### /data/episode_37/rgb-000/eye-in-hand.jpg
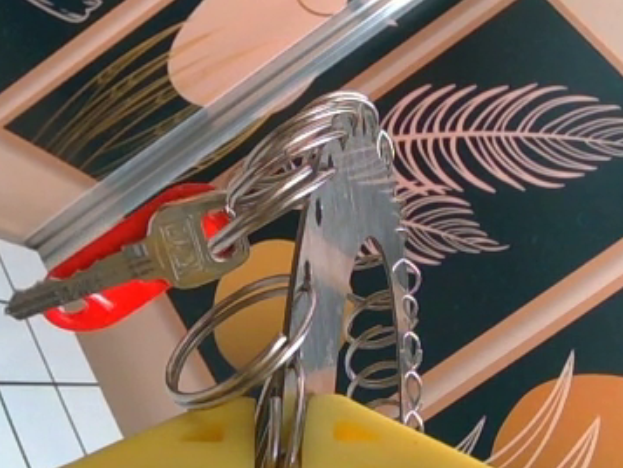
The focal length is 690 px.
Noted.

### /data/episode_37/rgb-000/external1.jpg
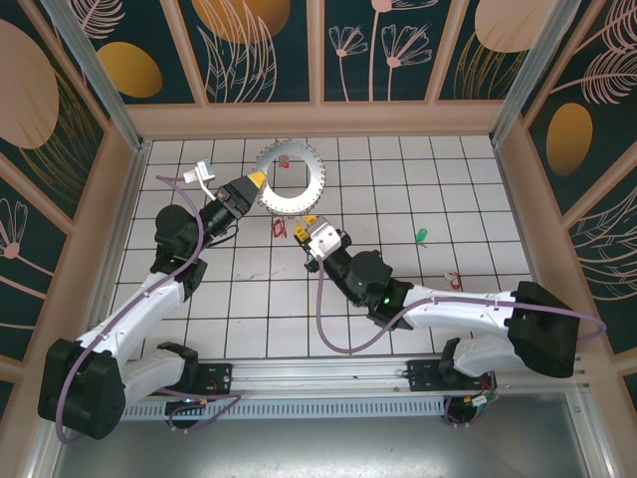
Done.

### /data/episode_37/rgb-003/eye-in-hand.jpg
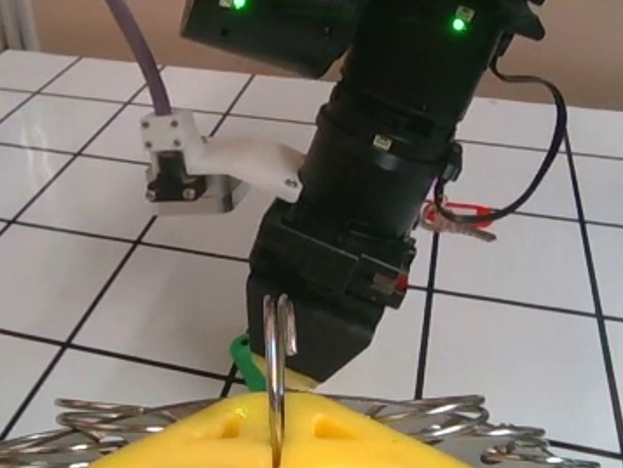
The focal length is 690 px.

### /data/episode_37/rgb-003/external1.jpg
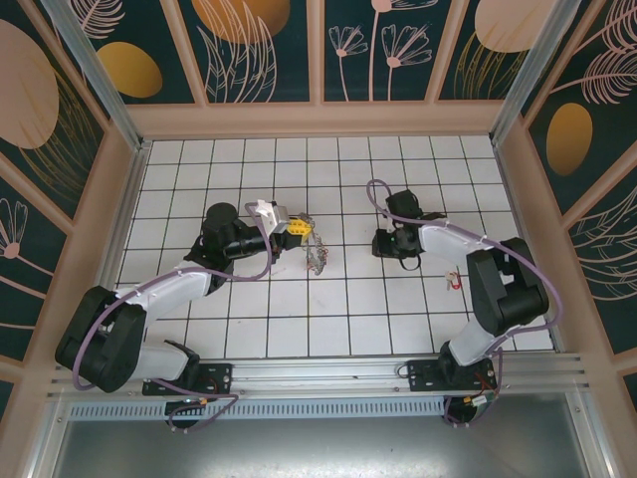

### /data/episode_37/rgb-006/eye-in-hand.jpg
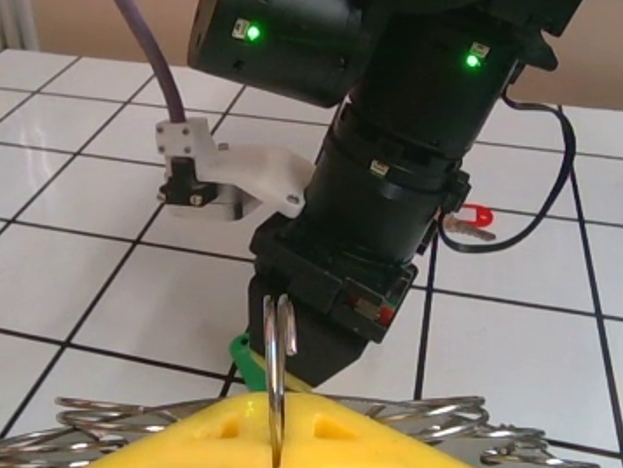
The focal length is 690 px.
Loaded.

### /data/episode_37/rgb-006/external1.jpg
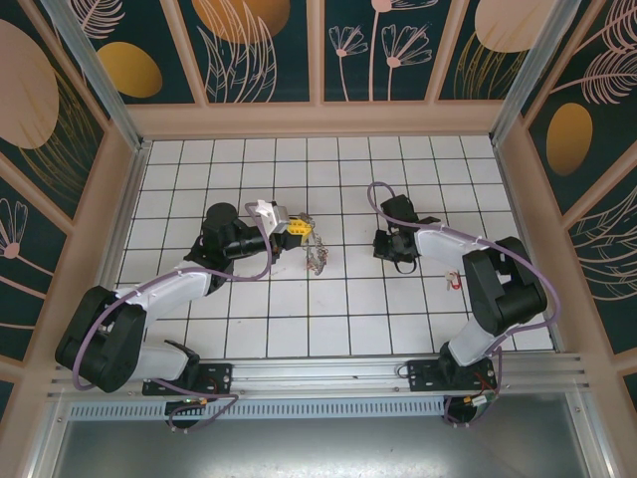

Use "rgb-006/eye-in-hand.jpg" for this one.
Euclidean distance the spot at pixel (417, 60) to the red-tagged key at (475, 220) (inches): 10.7
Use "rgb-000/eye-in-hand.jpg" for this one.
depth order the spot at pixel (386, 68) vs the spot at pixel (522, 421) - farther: spot at pixel (386, 68)
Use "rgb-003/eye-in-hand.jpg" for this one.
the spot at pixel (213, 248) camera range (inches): 18.6
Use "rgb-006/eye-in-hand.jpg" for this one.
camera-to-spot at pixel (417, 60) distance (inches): 9.6
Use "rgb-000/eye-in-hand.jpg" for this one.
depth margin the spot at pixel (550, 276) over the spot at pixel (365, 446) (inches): 28.2
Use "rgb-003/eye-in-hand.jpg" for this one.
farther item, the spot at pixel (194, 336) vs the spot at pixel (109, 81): spot at pixel (109, 81)
